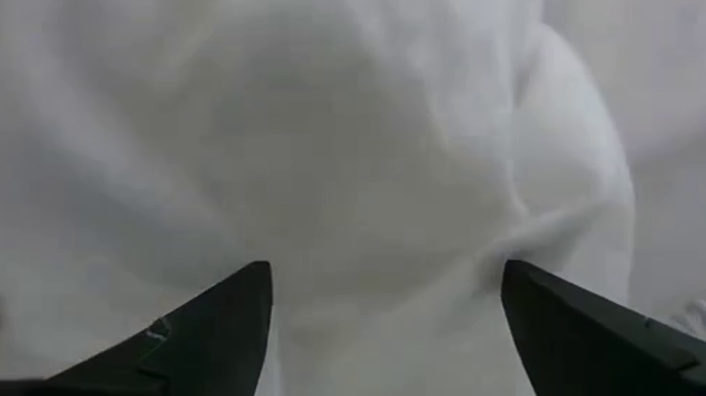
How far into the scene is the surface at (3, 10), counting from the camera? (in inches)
That's 4 in.

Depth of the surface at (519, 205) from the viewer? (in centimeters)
Looks like 11 cm.

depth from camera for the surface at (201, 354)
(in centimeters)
Estimated at 7 cm.

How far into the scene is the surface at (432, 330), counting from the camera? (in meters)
Close to 0.12 m.

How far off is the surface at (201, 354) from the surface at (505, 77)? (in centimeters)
Close to 9 cm.

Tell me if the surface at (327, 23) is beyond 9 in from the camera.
Nope

